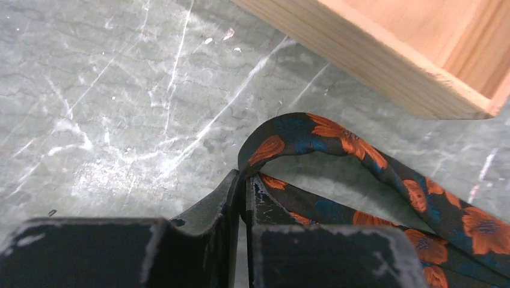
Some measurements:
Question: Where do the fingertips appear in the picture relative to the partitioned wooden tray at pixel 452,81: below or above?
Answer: Below

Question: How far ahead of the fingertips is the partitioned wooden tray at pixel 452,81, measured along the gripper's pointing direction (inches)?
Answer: 0.6 inches

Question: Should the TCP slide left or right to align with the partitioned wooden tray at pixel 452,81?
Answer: Right

